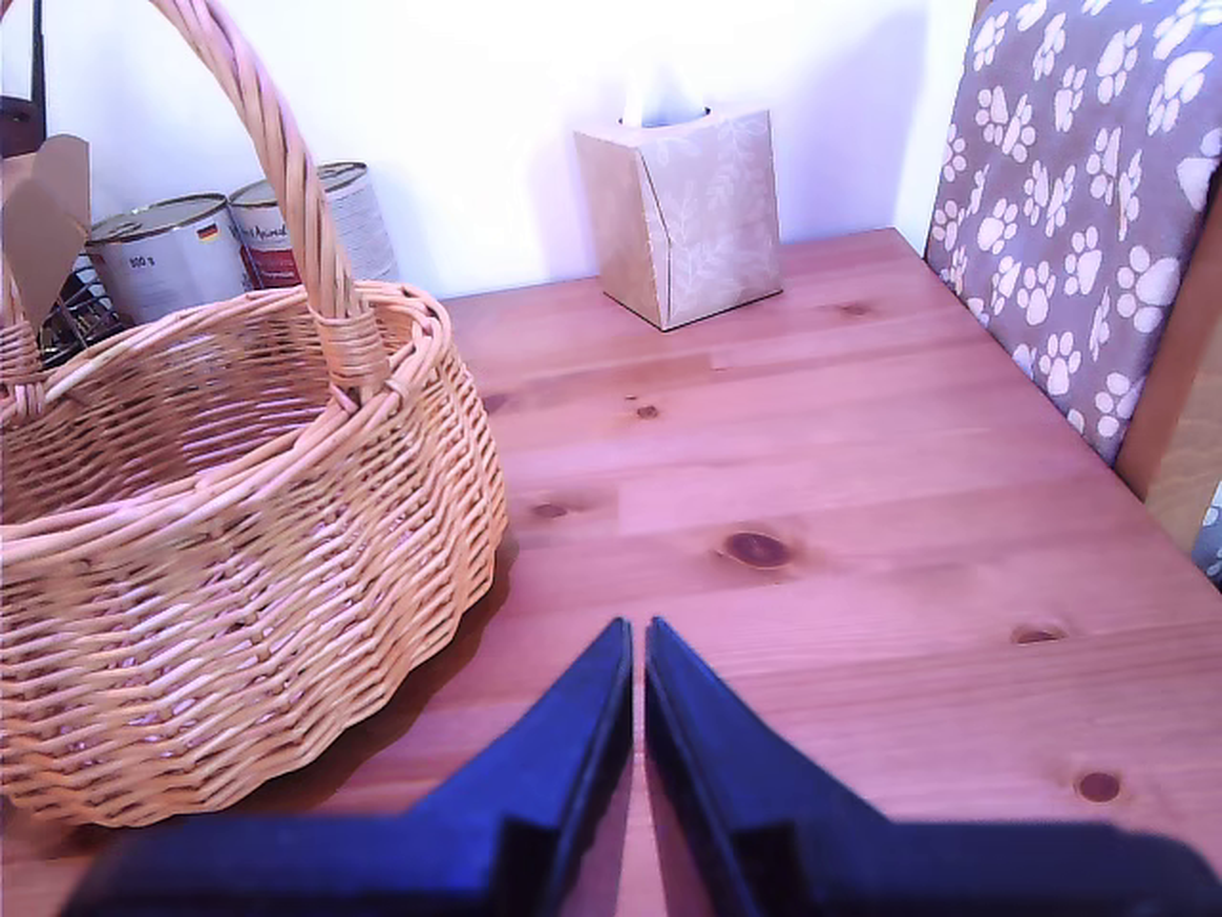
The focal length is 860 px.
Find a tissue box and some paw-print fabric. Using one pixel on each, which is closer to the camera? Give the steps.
Tissue box: pixel (686, 214), depth ≈ 56.0 cm
Paw-print fabric: pixel (1096, 191), depth ≈ 40.1 cm
Depths: 40.1 < 56.0
Closer to the camera: paw-print fabric
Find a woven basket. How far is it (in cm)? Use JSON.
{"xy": [231, 516], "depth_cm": 24.0}
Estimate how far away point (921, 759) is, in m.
0.270
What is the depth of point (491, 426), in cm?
51.3
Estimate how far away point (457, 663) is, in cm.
34.1
